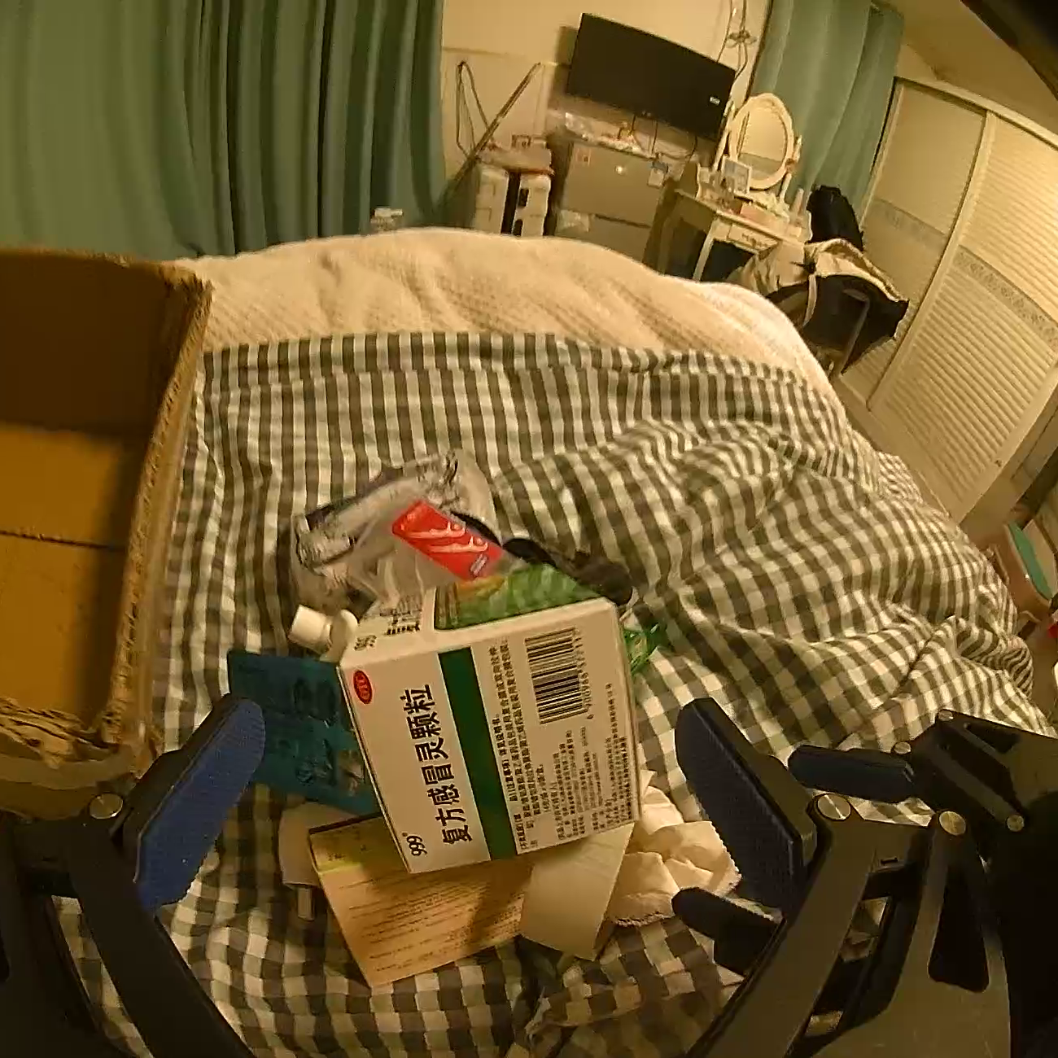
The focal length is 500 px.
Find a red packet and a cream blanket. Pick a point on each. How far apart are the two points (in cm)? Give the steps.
Red packet: at (448, 536), depth ≈ 24.2 cm
Cream blanket: at (454, 285), depth ≈ 42.5 cm
Gap in the image plane ≈ 24.8 cm
Depth gap = 42.5 − 24.2 = 18.3 cm
Distance = √(gap in the image plane² + depth gap²) = √(24.8² + 18.3²) = 30.8 cm
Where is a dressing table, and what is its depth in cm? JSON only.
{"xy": [747, 203], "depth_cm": 152.6}
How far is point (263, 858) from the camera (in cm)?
19.7
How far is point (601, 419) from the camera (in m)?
0.389
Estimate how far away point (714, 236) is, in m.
1.551
